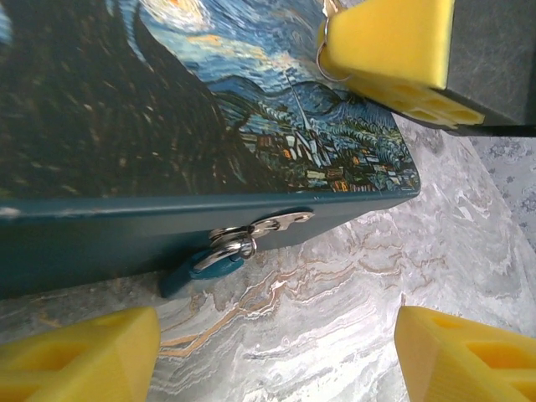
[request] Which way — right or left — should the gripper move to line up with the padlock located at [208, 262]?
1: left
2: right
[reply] 1
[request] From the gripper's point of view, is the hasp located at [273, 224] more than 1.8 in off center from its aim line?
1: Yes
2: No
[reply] 2
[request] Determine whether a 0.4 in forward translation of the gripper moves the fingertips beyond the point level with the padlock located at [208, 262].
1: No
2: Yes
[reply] 1
